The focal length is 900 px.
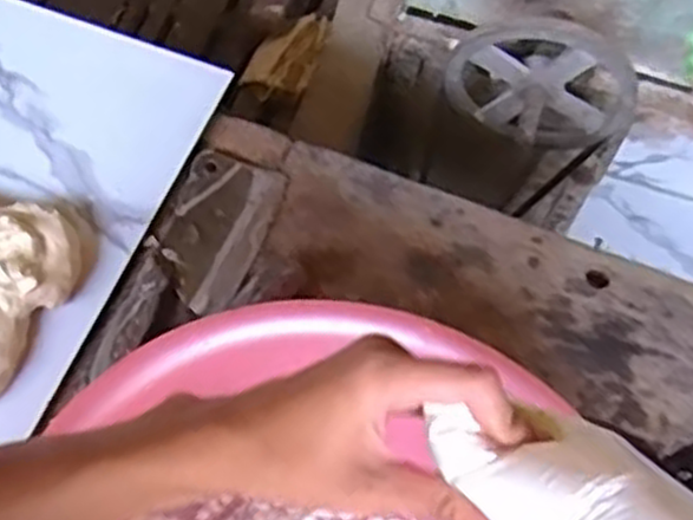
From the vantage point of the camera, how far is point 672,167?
1750 mm

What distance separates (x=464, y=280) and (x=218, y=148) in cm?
23.4

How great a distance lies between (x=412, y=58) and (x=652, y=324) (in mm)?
488

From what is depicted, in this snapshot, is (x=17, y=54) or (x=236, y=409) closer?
(x=236, y=409)

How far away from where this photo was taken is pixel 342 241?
765 mm

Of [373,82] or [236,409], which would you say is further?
[373,82]

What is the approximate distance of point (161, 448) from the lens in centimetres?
38.7

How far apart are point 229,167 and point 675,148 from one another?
46.11 inches

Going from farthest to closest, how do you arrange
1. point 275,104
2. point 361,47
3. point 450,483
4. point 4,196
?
point 275,104 > point 361,47 > point 4,196 > point 450,483

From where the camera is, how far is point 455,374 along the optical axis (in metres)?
0.37

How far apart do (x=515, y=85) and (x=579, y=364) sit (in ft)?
1.28

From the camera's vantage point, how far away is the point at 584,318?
758 mm

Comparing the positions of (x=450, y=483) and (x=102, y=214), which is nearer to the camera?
(x=450, y=483)

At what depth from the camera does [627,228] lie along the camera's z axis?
1.79m

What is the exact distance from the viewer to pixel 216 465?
1.272 feet

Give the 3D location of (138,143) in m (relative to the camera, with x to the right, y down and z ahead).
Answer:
(-0.180, -0.101, 0.764)

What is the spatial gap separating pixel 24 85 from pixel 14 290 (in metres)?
0.22

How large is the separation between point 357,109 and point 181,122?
384 millimetres

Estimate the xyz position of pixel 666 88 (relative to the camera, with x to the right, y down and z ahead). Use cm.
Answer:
(36.4, -20.0, 109.2)

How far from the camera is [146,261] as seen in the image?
27.89 inches

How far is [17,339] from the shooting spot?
0.65 metres

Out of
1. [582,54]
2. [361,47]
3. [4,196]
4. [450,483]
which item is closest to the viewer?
[450,483]

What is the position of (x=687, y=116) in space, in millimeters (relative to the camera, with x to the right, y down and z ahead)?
(387, -167, 1094)
